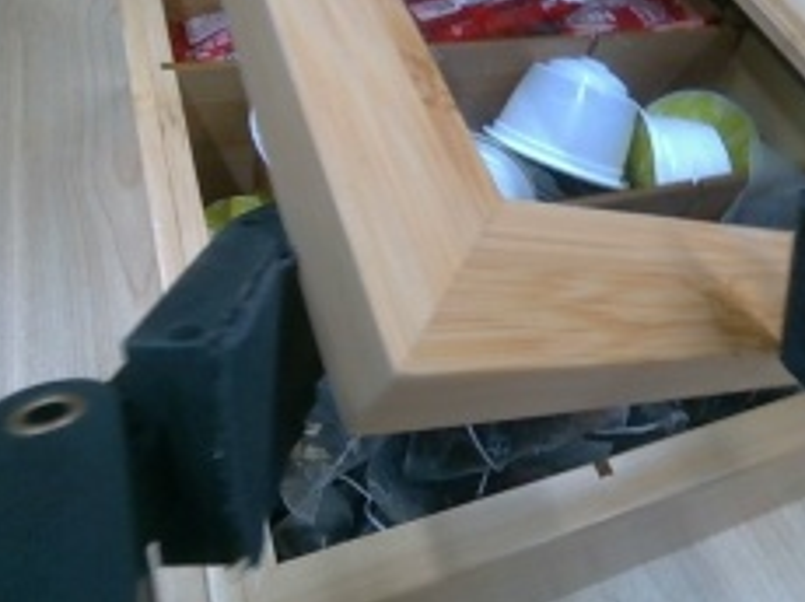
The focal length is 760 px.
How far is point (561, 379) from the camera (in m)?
0.085
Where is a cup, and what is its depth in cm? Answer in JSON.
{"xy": [565, 124], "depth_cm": 23.8}
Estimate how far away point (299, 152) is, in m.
0.088
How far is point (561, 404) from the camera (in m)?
0.089
